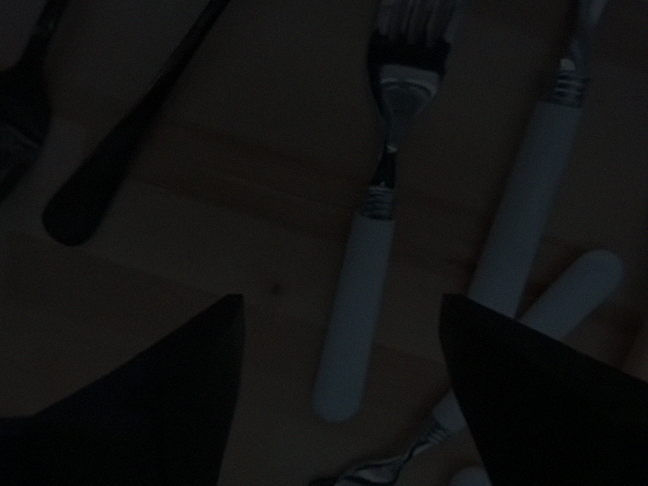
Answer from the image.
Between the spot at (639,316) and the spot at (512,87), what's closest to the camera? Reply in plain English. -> Between the spot at (639,316) and the spot at (512,87), the lens is nearest to the spot at (512,87).
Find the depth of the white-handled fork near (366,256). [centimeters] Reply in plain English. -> The distance from the camera to the white-handled fork near (366,256) is 16 cm.
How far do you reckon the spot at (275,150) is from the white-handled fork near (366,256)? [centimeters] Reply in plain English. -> The actual distance between the spot at (275,150) and the white-handled fork near (366,256) is close to 5 cm.
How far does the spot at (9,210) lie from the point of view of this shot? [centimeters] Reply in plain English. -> The distance from the camera to the spot at (9,210) is 16 cm.
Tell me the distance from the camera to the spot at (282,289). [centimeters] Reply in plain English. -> In camera coordinates, the spot at (282,289) has a depth of 17 cm.
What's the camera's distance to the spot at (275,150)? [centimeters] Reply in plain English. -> The spot at (275,150) lies at roughly 15 cm from the camera.
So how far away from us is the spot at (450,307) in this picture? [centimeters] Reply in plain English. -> The depth of the spot at (450,307) is 10 cm.
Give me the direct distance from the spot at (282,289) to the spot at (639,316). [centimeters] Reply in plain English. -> The spot at (639,316) lies at a distance from the spot at (282,289) of about 13 cm.
